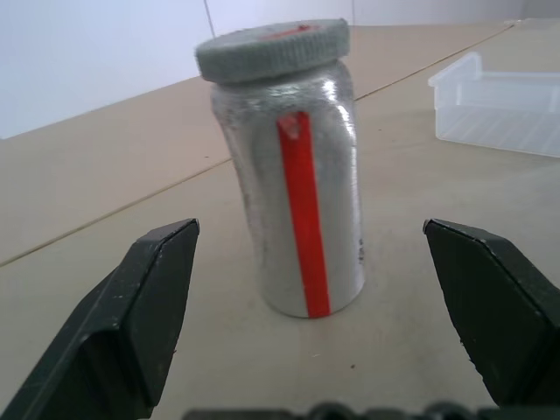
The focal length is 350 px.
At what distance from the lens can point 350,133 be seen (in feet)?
0.398

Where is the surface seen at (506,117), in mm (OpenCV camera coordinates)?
(156, -64, 239)

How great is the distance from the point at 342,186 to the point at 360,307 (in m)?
0.060

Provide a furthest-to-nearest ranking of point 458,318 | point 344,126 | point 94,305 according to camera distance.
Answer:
point 344,126
point 458,318
point 94,305

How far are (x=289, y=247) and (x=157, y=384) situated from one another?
0.074 metres

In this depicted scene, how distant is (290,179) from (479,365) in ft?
0.245

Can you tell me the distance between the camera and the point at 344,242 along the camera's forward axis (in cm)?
13.8

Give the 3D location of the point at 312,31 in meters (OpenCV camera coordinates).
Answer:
(0.009, -0.052, 0.100)

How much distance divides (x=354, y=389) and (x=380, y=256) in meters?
0.073

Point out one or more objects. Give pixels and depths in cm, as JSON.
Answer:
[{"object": "grey lid", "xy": [272, 51], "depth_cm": 9.8}]

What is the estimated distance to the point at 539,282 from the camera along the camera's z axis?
65mm

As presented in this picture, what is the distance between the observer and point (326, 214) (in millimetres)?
129

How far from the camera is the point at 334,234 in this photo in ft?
0.439

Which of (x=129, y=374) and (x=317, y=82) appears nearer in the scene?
(x=129, y=374)

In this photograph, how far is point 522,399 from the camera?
64 mm

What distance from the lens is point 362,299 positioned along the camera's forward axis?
15.8 centimetres

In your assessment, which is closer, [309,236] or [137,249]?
[137,249]

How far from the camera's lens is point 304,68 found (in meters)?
0.102
